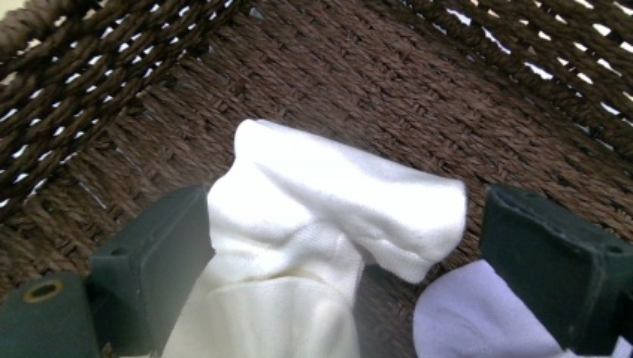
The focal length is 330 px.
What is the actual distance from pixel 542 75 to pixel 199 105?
0.173 meters

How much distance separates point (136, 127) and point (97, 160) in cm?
2.4

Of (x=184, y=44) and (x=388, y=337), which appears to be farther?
(x=184, y=44)

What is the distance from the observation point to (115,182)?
15.5cm

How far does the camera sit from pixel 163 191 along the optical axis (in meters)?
0.154

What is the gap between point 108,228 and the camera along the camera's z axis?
149 millimetres

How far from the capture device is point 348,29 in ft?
0.581

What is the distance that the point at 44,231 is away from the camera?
149mm

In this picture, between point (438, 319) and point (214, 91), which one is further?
point (214, 91)

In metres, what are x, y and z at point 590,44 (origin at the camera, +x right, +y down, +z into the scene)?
(0.114, -0.056, 0.134)

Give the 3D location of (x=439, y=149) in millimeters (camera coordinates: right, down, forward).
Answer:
(60, -14, 157)

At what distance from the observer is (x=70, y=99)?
5.19 inches

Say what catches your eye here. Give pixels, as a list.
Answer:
- folded white sock (336,217)

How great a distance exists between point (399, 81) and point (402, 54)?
16 mm

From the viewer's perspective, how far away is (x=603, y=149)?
6.14 inches

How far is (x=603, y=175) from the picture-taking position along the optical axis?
0.152 meters

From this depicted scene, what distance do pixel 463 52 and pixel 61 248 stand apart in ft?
0.722
